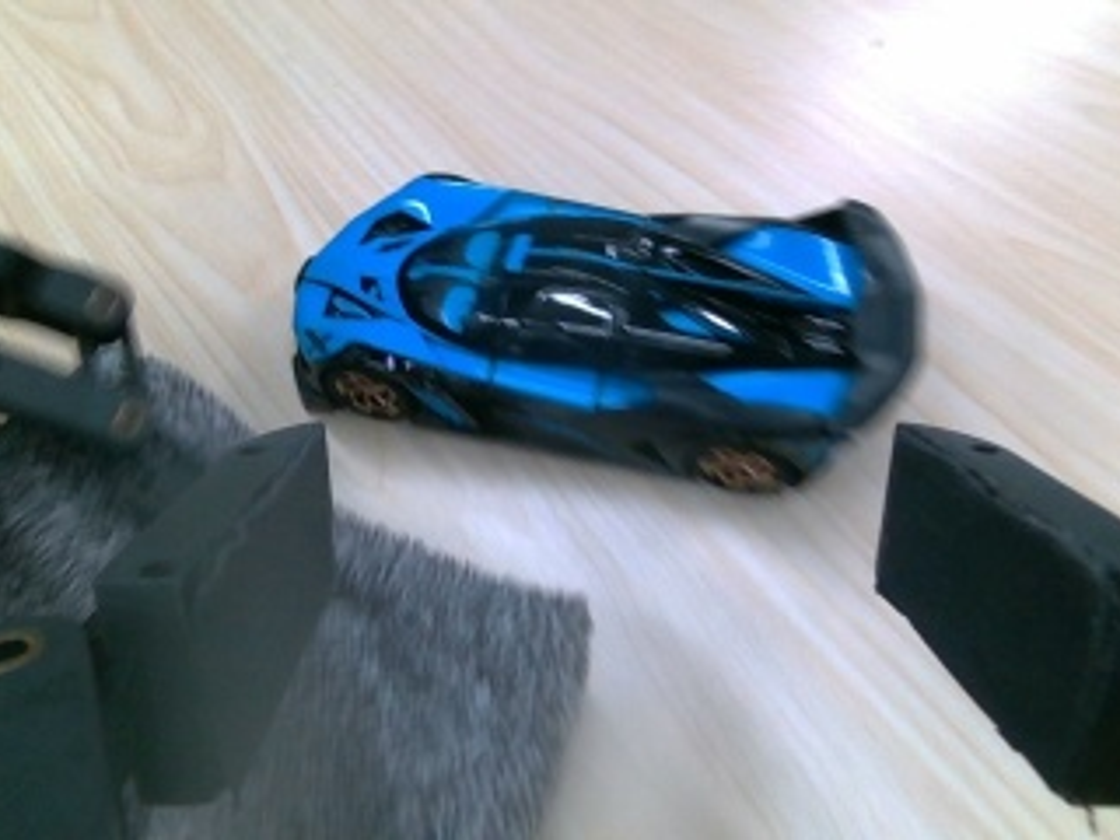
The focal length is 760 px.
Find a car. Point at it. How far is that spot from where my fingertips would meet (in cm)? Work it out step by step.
Where the fingertips would meet: at (601, 463), depth ≈ 11.2 cm
Car: at (680, 341), depth ≈ 16.8 cm
Forward = object depth - fingertip depth = 16.8 - 11.2 = 5.6 cm
Right of the fingertips ≈ 2.2 cm
Down from the fingertips ≈ -2.4 cm
Total distance = √(forward² + right² + down²) = √(5.6² + 2.2² + (-2.4)²) = 6.5 cm
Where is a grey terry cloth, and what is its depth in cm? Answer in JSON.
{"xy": [411, 750], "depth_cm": 14.9}
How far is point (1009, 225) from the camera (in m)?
0.219
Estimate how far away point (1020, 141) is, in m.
0.237
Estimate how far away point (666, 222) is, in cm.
18.7
